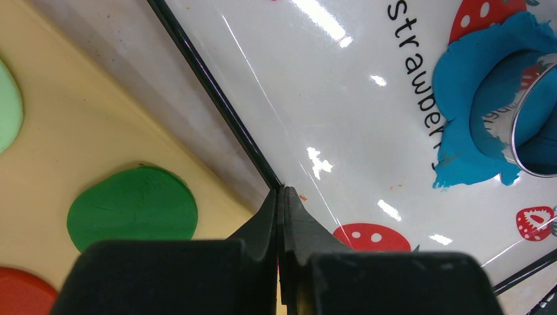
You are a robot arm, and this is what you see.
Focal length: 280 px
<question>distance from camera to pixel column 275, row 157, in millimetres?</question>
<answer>159 millimetres</answer>
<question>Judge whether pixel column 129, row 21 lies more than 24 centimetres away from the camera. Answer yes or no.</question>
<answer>no</answer>
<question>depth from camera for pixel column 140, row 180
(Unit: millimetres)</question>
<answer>144 millimetres</answer>
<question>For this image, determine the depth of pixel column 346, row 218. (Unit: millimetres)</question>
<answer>184 millimetres</answer>
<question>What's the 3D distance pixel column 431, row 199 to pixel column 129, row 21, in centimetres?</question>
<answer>20 centimetres</answer>
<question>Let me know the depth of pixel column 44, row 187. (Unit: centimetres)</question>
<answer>14 centimetres</answer>
